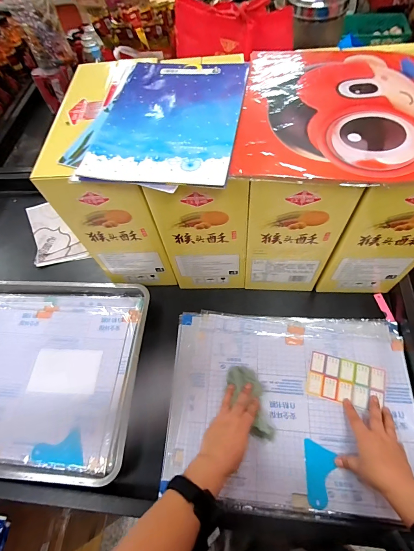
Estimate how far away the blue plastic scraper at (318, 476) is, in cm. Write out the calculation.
Endpoints: (318, 443), (318, 509)
True size ≈ 11.7 cm
Apparent size = 509 - 443 = 66 px
Focal length ≈ 300 px
Depth = focal length × true size / apparent size = 300 × 11.7 / 66 = 53.2 cm
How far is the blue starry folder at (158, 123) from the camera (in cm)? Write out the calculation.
Endpoints: (75, 173), (248, 66)
True size ≈ 32.8 cm
Apparent size = √((248 - 75)² + (173 - 66)²) = 203 px
Depth = focal length × true size / apparent size = 300 × 32.8 / 203 = 48.5 cm
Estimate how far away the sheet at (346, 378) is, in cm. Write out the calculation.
Endpoints: (308, 372), (384, 394)
True size ≈ 16.0 cm
Apparent size = √((384 - 308)² + (394 - 372)²) = 79 px
Depth = focal length × true size / apparent size = 300 × 16.0 / 79 = 60.8 cm
